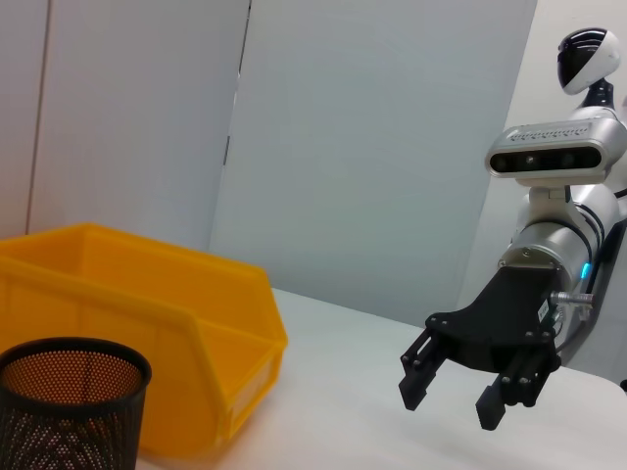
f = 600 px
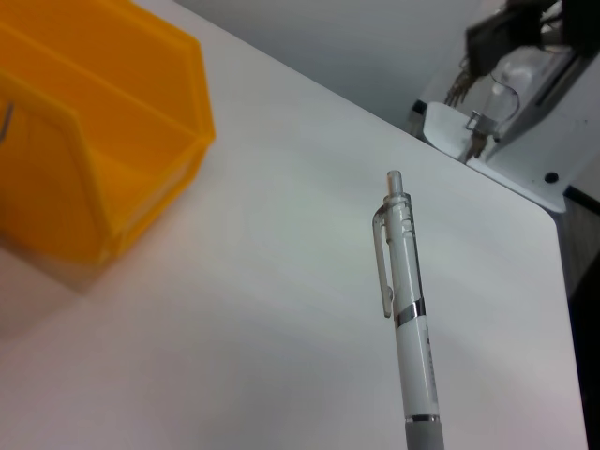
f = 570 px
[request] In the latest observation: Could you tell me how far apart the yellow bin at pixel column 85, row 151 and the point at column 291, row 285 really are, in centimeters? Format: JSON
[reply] {"result_cm": 19.3}
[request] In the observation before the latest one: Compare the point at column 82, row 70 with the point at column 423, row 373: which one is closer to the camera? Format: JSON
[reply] {"result": "point at column 423, row 373"}
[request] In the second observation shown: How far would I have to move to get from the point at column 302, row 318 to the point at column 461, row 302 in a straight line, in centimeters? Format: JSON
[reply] {"result_cm": 16.9}
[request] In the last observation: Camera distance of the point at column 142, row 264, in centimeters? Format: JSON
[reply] {"result_cm": 39.0}
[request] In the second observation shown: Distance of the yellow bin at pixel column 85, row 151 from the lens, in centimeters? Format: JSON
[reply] {"result_cm": 29.3}
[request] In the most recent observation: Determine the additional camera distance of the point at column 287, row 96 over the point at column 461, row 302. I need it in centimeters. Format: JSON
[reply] {"result_cm": 15.5}
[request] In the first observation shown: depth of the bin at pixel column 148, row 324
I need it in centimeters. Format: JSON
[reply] {"result_cm": 41.4}
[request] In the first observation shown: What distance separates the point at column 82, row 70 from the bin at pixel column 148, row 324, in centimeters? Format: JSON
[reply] {"result_cm": 26.2}
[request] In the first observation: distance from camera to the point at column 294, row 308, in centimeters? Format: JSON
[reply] {"result_cm": 80.8}
